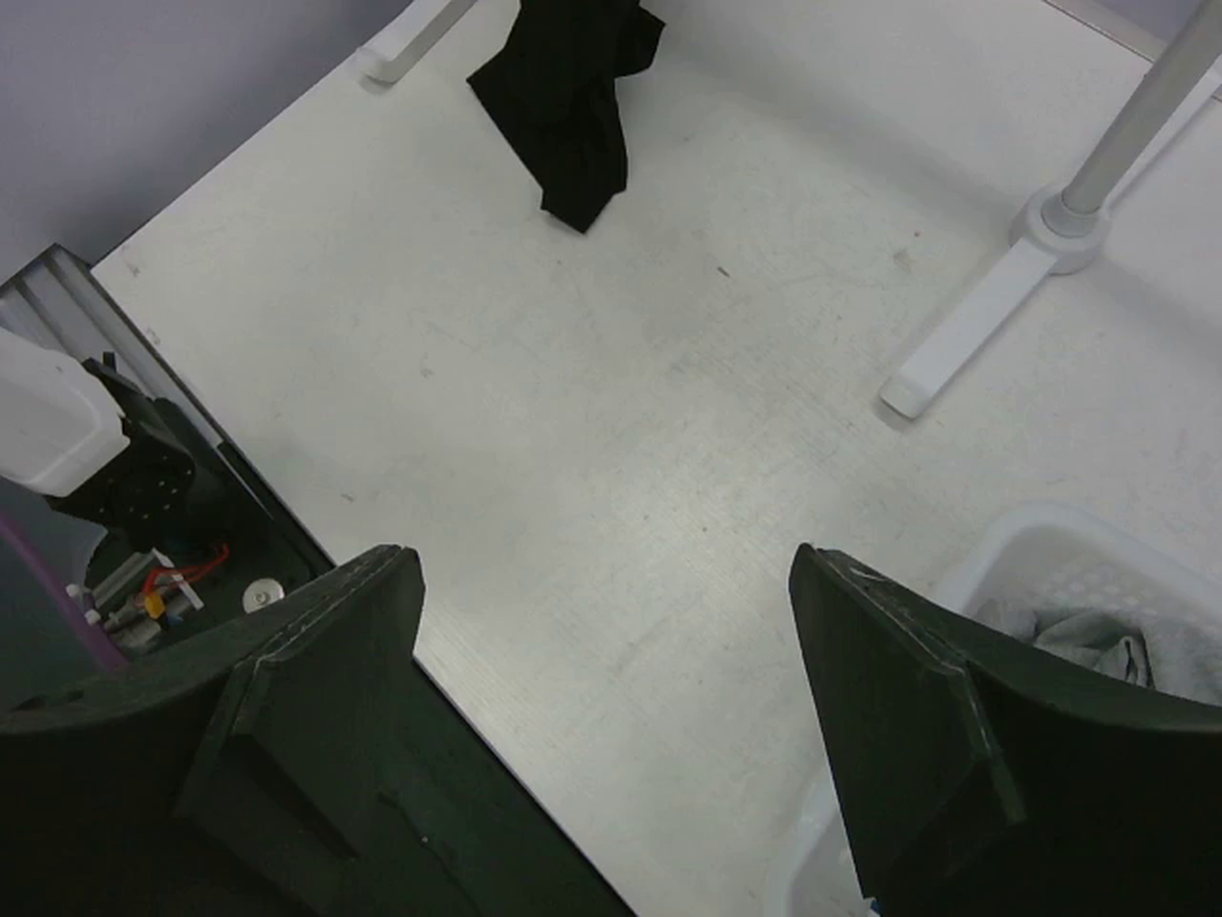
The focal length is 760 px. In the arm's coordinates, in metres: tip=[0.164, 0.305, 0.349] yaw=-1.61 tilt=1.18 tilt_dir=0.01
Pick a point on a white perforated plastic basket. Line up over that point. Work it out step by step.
White perforated plastic basket: at (1045, 554)
Going straight down, the gripper lands at: (656, 650)
Gap right in the picture ≈ 0.208 m
Gap up in the picture ≈ 0.043 m
Picture right, in the arm's axes = (cos(yaw), sin(yaw)) = (cos(-1.61), sin(-1.61)) = (-0.039, -0.999)
Picture up, in the arm's axes = (-sin(yaw), cos(yaw)) = (0.999, -0.039)
Move = gap right · picture right + gap up · picture up = 0.208 · (-0.039, -0.999) + 0.043 · (0.999, -0.039) = (0.035, -0.209) m
New position = tip + move = (0.164, 0.305) + (0.035, -0.209) = (0.199, 0.096) m
Length of the move = √(0.035² + (-0.209)²) = 0.212 m
Lined up already (within 0.02 m)? 0.212 ≥ 0.02, so no
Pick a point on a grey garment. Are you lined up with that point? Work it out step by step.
Grey garment: at (1165, 654)
Going straight down, the gripper lands at: (656, 650)
Gap right in the picture ≈ 0.247 m
Gap up in the picture ≈ -0.008 m
Picture right, in the arm's axes = (cos(yaw), sin(yaw)) = (cos(-1.61), sin(-1.61)) = (-0.039, -0.999)
Picture up, in the arm's axes = (-sin(yaw), cos(yaw)) = (0.999, -0.039)
Move = gap right · picture right + gap up · picture up = 0.247 · (-0.039, -0.999) + (-0.008) · (0.999, -0.039) = (-0.018, -0.246) m
New position = tip + move = (0.164, 0.305) + (-0.018, -0.246) = (0.146, 0.059) m
Length of the move = √((-0.018)² + (-0.246)²) = 0.247 m
Lined up (within 0.02 m)? 0.247 ≥ 0.02, so no
